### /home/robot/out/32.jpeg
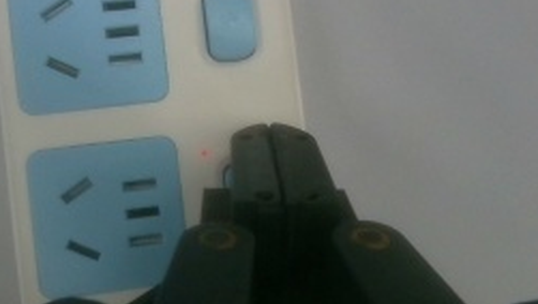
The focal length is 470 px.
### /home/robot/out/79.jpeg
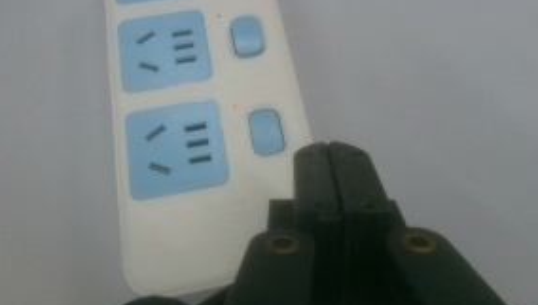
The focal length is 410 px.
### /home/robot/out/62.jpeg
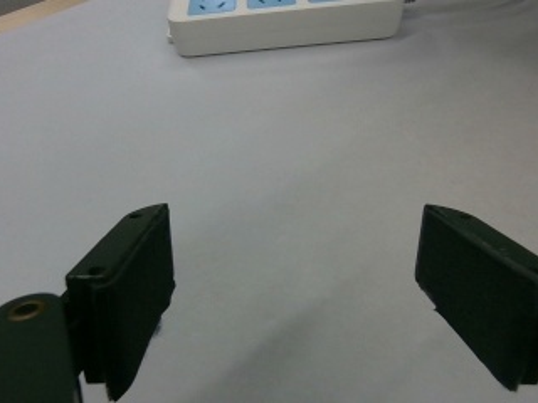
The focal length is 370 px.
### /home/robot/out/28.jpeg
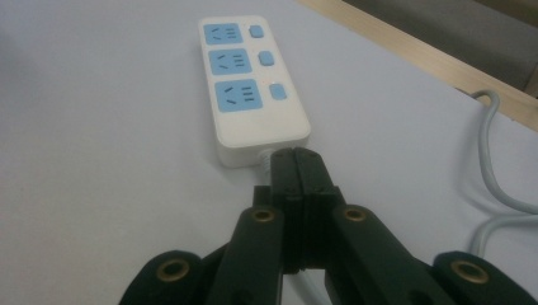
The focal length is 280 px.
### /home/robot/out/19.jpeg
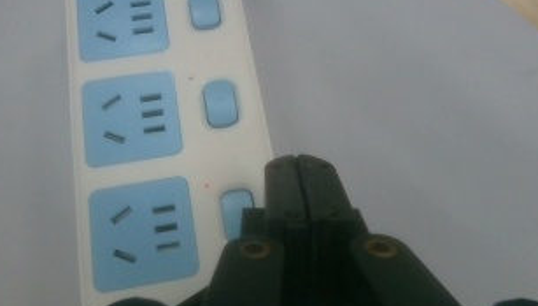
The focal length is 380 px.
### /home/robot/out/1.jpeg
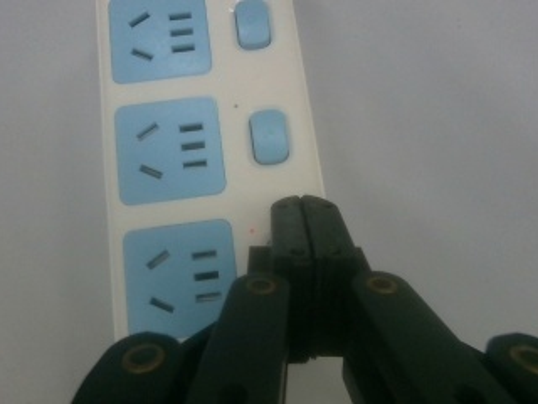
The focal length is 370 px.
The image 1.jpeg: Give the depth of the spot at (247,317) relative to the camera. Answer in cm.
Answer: Maybe 6.3 cm.
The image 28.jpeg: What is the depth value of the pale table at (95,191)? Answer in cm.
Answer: Roughly 19.6 cm.
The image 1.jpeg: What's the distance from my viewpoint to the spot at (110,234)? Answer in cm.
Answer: Roughly 11.5 cm from the viewpoint.
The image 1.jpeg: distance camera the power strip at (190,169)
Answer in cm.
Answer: Looks like 11.9 cm.
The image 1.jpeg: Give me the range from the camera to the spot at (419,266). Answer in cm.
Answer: That's 14.4 cm.
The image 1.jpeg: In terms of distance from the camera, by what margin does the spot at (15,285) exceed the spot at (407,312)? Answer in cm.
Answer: The spot at (15,285) is 7.6 cm farther back.
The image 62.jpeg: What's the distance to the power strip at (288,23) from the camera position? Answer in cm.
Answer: Estimated at 25.3 cm.
